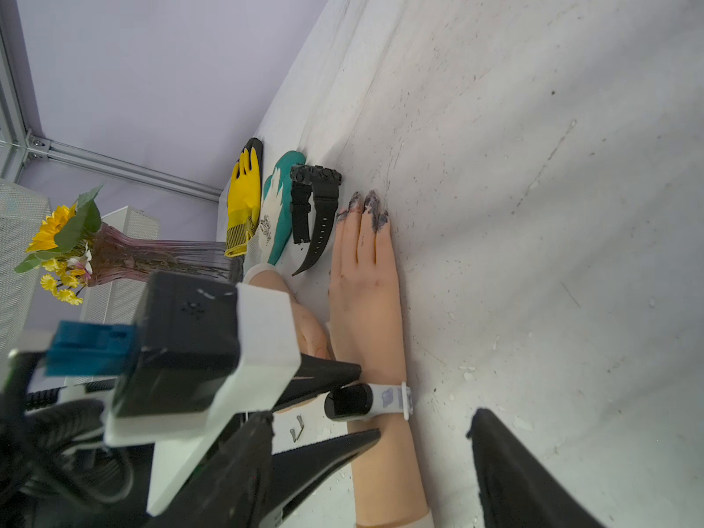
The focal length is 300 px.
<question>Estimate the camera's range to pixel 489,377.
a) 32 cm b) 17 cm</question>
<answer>b)</answer>
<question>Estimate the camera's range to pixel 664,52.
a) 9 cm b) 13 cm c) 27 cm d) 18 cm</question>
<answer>b)</answer>
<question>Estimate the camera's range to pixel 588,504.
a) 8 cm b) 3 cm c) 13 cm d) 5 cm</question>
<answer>c)</answer>
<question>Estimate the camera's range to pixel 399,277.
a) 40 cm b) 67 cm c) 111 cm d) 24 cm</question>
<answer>d)</answer>
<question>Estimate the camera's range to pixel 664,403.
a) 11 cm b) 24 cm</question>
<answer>a)</answer>
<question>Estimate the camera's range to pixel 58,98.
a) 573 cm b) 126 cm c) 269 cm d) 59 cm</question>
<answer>d)</answer>
